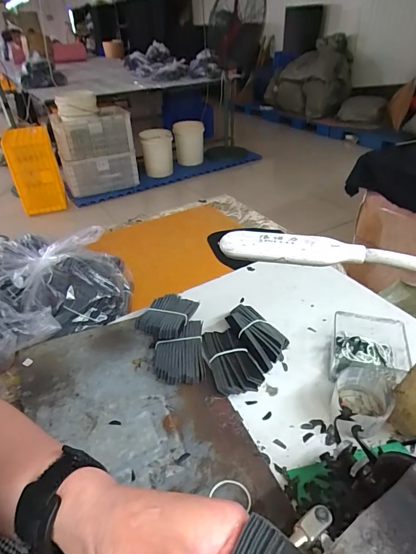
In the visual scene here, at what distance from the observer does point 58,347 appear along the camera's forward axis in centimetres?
55.3

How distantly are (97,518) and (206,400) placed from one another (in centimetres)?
30.0

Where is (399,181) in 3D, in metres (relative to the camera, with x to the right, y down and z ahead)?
(0.805, -0.401, 1.484)

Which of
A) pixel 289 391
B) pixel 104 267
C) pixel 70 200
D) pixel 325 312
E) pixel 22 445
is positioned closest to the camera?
pixel 22 445

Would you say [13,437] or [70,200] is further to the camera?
[70,200]

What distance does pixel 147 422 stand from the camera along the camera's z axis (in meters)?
0.456

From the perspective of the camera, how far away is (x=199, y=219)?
3.391 feet

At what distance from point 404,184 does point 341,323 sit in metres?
1.195

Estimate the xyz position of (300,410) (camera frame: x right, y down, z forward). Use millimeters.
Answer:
(122, 177, 466)

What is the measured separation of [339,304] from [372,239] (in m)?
1.197

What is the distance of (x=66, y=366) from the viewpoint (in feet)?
1.726

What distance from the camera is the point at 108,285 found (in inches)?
25.51

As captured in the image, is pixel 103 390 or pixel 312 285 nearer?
pixel 103 390

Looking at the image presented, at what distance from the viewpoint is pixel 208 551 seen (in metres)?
0.179

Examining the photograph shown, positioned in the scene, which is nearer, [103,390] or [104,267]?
[103,390]

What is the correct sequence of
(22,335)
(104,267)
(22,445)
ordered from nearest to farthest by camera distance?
(22,445), (22,335), (104,267)

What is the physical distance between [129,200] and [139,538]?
283.3 centimetres

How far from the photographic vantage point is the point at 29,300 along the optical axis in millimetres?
625

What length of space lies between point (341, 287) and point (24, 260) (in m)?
0.634

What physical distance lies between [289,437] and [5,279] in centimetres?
57.2

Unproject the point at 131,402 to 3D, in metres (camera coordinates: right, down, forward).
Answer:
(-0.104, 0.170, 0.478)

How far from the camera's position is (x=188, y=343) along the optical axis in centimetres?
53.4

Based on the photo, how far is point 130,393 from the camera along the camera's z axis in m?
0.489
